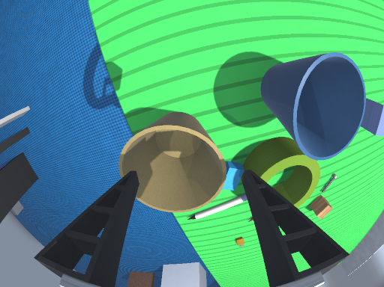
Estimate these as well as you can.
3D dist the pen @ (219, 208) to the surface at (216, 248)	157 millimetres
the block @ (233, 175)-the pen @ (219, 208) closer to camera	the block
camera distance the bolt @ (329, 182) minus the cup @ (174, 165)	36 millimetres
the plug @ (240, 241) depth estimate	299 millimetres
distance camera to the surface at (179, 144)	200 millimetres
lens-to-surface at (289, 15) distance	129 millimetres
farther from lens, the surface at (279, 78) or the surface at (216, 248)	the surface at (216, 248)
the surface at (78, 146) camera distance	1110 millimetres
